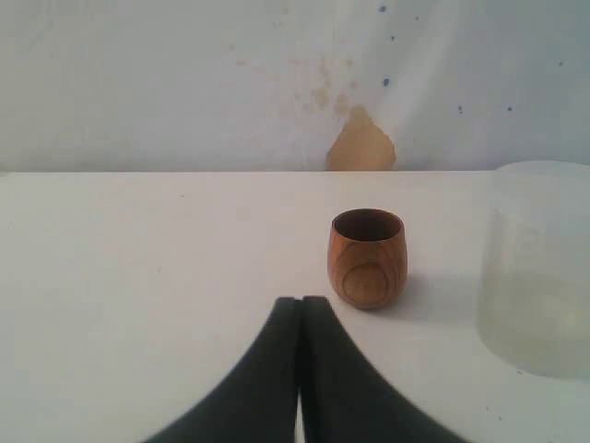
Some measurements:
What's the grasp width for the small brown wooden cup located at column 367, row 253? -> Best guess: 7.2 centimetres.
